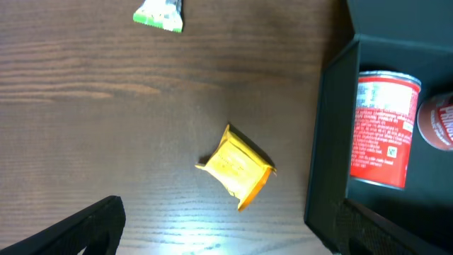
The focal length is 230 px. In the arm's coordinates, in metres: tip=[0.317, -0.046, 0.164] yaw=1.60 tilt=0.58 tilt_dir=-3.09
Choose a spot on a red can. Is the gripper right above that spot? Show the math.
Red can: pixel (387, 88)
Spot straight below the gripper: (229, 177)
Error right in the picture ≈ 0.142 m
Error up in the picture ≈ 0.083 m
Picture right, in the arm's axes = (cos(yaw), sin(yaw)) = (cos(1.60), sin(1.60)) = (-0.029, 1.000)
Picture up, in the arm's axes = (-sin(yaw), cos(yaw)) = (-1.000, -0.029)
Move = error right × picture right + error up × picture up = 0.142 × (-0.029, 1.000) + 0.083 × (-1.000, -0.029) = (-0.087, 0.140) m
Goal = tip + move = (0.317, -0.046) + (-0.087, 0.140) = (0.230, 0.094) m
Length of the move = √((-0.087)² + 0.140²) = 0.165 m
Lined up (within 0.02 m)? 0.165 ≥ 0.02, so no
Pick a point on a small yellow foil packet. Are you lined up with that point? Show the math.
Small yellow foil packet: pixel (236, 166)
Spot straight below the gripper: (229, 177)
Error right in the picture ≈ 0.008 m
Error up in the picture ≈ 0.012 m
Picture right, in the arm's axes = (cos(yaw), sin(yaw)) = (cos(1.60), sin(1.60)) = (-0.029, 1.000)
Picture up, in the arm's axes = (-sin(yaw), cos(yaw)) = (-1.000, -0.029)
Move = error right × picture right + error up × picture up = 0.008 × (-0.029, 1.000) + 0.012 × (-1.000, -0.029) = (-0.012, 0.008) m
Goal = tip + move = (0.317, -0.046) + (-0.012, 0.008) = (0.305, -0.038) m
Length of the move = √((-0.012)² + 0.008²) = 0.014 m
Lined up (within 0.02 m)? 0.014 < 0.02, so yes
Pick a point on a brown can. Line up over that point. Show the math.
Brown can: pixel (434, 117)
Spot straight below the gripper: (229, 177)
Error right in the picture ≈ 0.217 m
Error up in the picture ≈ 0.064 m
Picture right, in the arm's axes = (cos(yaw), sin(yaw)) = (cos(1.60), sin(1.60)) = (-0.029, 1.000)
Picture up, in the arm's axes = (-sin(yaw), cos(yaw)) = (-1.000, -0.029)
Move = error right × picture right + error up × picture up = 0.217 × (-0.029, 1.000) + 0.064 × (-1.000, -0.029) = (-0.070, 0.215) m
Goal = tip + move = (0.317, -0.046) + (-0.070, 0.215) = (0.247, 0.169) m
Length of the move = √((-0.070)² + 0.215²) = 0.226 m
Lined up before the move (within 0.02 m)? 0.226 ≥ 0.02, so no
